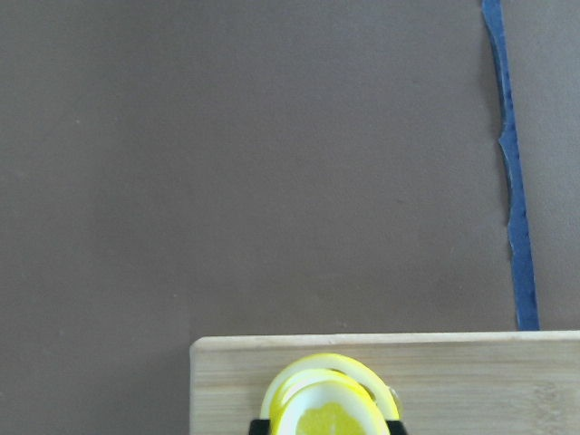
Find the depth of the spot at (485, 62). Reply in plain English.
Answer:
Estimated at 217 millimeters.
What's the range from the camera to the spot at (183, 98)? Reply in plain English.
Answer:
The depth is 224 millimeters.
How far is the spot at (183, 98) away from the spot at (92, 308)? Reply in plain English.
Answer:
Straight line: 119 millimeters.
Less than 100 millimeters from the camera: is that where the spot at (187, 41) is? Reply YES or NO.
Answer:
NO
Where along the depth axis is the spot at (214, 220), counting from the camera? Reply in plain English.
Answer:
216 millimeters from the camera.
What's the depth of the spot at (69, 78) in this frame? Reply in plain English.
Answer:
229 millimeters or so.
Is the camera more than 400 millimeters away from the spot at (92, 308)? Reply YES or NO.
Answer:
NO
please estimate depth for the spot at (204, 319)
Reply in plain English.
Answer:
210 millimeters, roughly.
